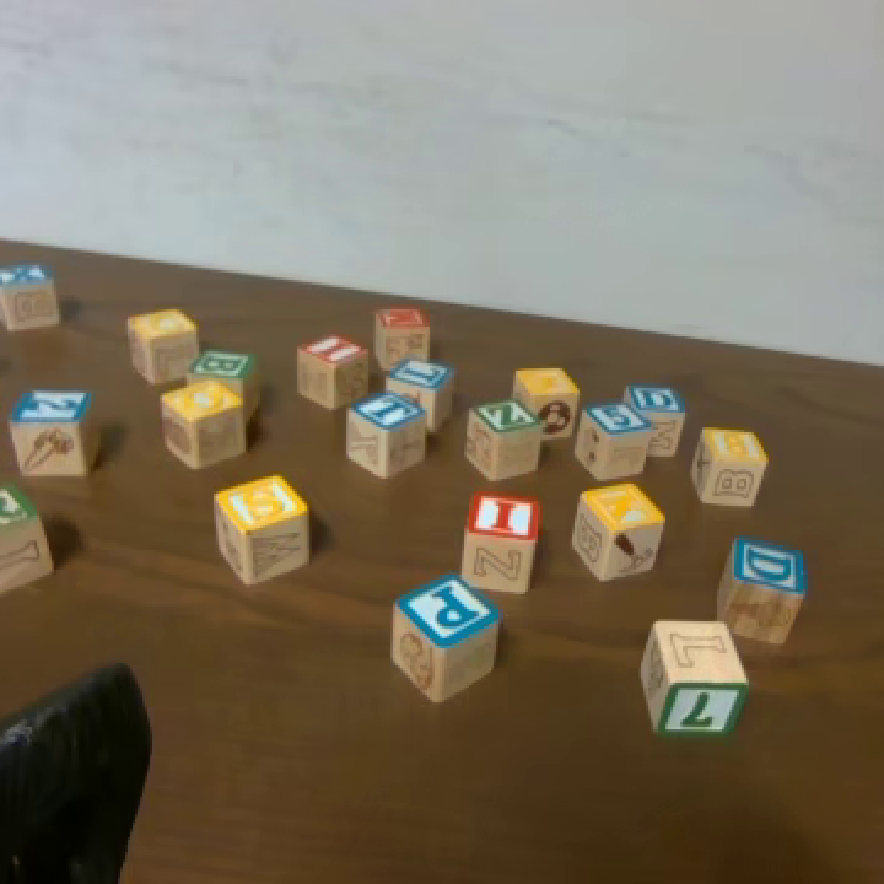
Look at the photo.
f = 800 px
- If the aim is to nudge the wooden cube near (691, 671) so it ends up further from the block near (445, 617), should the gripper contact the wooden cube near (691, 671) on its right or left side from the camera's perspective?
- left
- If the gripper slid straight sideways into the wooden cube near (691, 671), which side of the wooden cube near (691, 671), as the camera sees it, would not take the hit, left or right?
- right
